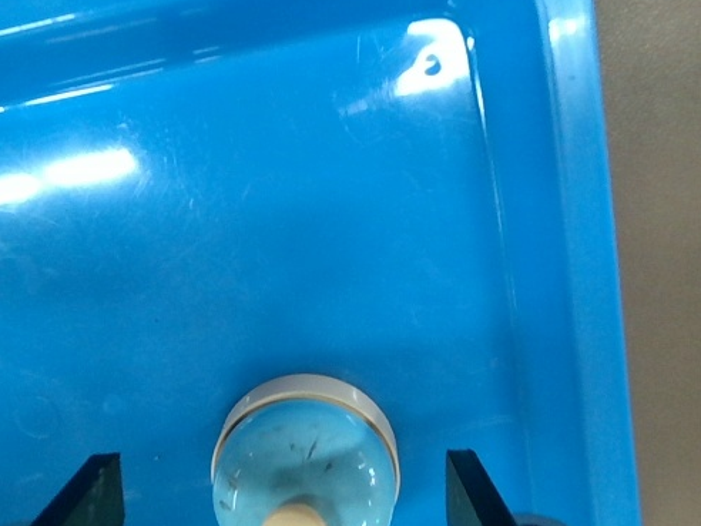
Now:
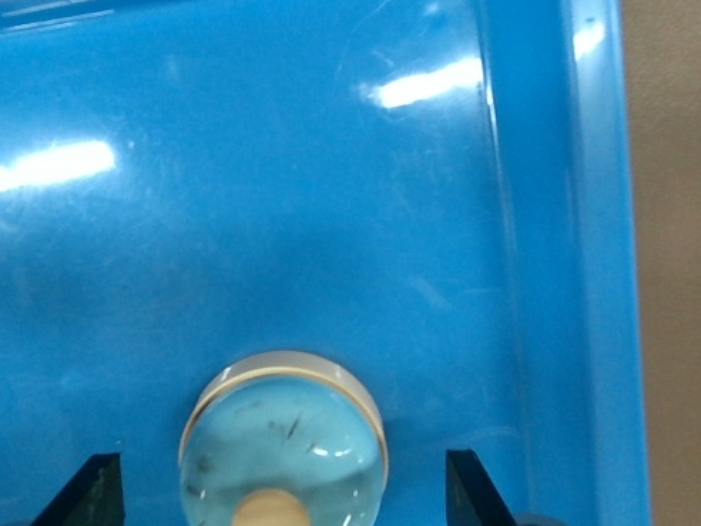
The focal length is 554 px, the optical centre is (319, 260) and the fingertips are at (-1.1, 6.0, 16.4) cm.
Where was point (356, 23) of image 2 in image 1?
[363, 65]
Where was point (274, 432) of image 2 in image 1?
[295, 453]
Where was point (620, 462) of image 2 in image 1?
[610, 455]
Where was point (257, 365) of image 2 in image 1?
[278, 389]
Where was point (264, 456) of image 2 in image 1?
[286, 474]
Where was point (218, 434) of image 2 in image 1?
[245, 454]
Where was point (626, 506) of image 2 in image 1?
[618, 503]
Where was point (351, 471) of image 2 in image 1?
[364, 484]
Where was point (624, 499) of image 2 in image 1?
[616, 495]
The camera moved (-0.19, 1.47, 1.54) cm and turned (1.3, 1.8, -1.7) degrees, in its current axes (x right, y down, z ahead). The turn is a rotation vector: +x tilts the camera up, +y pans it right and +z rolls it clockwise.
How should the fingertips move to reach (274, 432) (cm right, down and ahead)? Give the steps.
In image 1: (295, 453)
Lens distortion: small
With the camera's turn undone = (295, 453) rotated by (-1.3, -1.8, 1.7) degrees = (271, 467)
Disparity in y = 467 - 432 = 35 px
Pixels from centre = 467 - 260 = 207 px
Depth = (focal length * move down - pixels from centre * move ahead) / disparity = (554 * 1.47 - 207 * 1.54) / 35 = (814.38 - 318.78) / 35 = 495.6 / 35 = 14.2 cm
Right of the camera = (x - centre x) * depth / focal length = (274 - 319) * 14.2 / 554 = -1.2 cm
Down from the camera = (y - centre y) * depth / focal length = (432 - 260) * 14.2 / 554 = 4.4 cm
From the fingertips = (right, down, depth) - fingertips = (-1.2, 4.4, 14.2) - (-1.1, 6.0, 16.4) = (-0.1, -1.6, -2.2) cm
Between the fingers? no
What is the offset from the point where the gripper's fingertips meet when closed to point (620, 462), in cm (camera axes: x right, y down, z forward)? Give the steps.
In image 1: (610, 455)
Lens distortion: small
With the camera's turn undone = (610, 455) rotated by (-1.3, -1.8, 1.7) degrees = (584, 474)
Disparity in x = 584 - 620 = -36 px
Pixels from centre = 584 - 319 = 265 px
Depth = (focal length * move right - pixels from centre * move ahead) / disparity = (554 * (-0.19) - 265 * 1.54) / (-36) = (-105.26 - 408.1) / (-36) = -513.36 / (-36) = 14.3 cm
Right of the camera = (x - centre x) * depth / focal length = (620 - 319) * 14.3 / 554 = 7.8 cm
Down from the camera = (y - centre y) * depth / focal length = (462 - 260) * 14.3 / 554 = 5.2 cm
From the fingertips = (right, down, depth) - fingertips = (7.8, 5.2, 14.3) - (-1.1, 6.0, 16.4) = (8.9, -0.8, -2.1) cm
Between the fingers? no
